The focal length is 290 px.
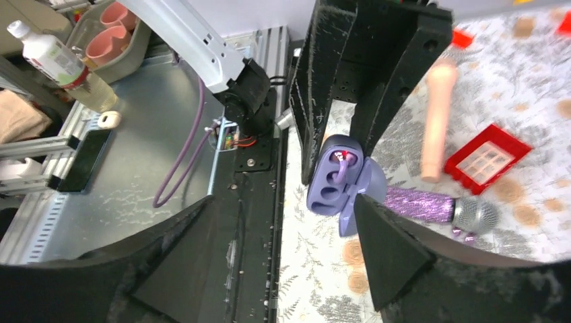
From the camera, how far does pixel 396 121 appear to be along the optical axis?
0.519 metres

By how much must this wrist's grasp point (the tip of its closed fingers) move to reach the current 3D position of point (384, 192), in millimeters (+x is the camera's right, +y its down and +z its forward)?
(59, -2, 29)

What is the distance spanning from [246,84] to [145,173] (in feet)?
1.001

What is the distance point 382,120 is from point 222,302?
0.374 metres

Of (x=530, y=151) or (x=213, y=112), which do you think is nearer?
(x=530, y=151)

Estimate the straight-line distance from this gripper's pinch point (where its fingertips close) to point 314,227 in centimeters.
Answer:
32.6

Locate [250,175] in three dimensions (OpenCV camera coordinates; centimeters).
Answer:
(-7.0, 1.9, 53.6)

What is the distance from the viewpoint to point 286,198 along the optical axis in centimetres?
49.9

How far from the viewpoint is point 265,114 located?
1.796ft

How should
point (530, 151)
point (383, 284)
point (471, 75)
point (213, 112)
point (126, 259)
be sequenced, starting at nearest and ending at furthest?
point (126, 259), point (383, 284), point (530, 151), point (471, 75), point (213, 112)

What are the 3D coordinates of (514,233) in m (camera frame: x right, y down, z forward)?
(0.307, 0.093, 0.391)

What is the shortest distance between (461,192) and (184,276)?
0.446 metres

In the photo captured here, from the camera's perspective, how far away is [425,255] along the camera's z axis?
0.242 ft

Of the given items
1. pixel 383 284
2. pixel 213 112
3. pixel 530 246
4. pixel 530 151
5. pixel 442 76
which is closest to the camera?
pixel 383 284

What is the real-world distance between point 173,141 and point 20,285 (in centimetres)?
62.0

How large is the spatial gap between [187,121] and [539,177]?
25.19 inches

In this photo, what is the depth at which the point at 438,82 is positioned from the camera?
1.613 ft

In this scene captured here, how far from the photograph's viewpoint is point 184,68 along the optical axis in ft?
2.430

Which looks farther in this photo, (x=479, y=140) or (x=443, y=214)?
(x=479, y=140)

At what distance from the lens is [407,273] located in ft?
0.279

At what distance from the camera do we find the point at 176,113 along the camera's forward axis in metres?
0.665

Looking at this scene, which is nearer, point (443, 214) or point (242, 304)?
point (443, 214)

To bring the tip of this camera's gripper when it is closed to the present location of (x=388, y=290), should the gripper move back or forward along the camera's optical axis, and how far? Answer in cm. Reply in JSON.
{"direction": "back", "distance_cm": 4.9}

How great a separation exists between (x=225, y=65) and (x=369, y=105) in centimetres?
29.3

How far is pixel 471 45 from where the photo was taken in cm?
56.3

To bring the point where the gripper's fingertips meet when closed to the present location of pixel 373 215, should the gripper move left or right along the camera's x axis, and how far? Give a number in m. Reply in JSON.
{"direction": "right", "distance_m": 0.036}

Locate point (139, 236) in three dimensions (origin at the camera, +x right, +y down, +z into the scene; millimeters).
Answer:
(-47, 23, 91)
